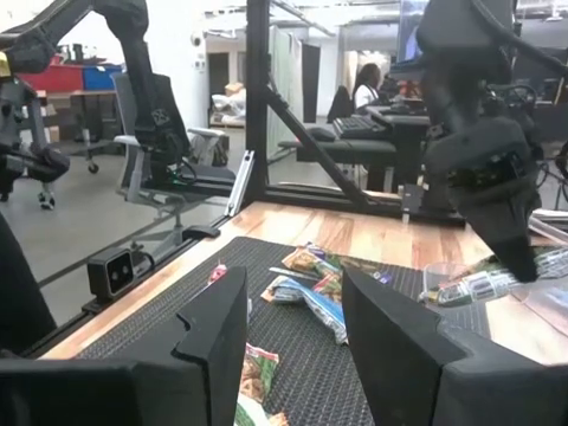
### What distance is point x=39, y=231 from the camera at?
Around 272.1 cm.

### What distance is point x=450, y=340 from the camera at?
Around 6.7 cm.

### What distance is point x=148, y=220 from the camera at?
Around 302.4 cm.

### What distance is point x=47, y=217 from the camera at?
Around 301.8 cm.

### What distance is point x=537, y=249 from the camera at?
Around 31.5 cm.

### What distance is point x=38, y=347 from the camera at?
Around 35.1 cm.

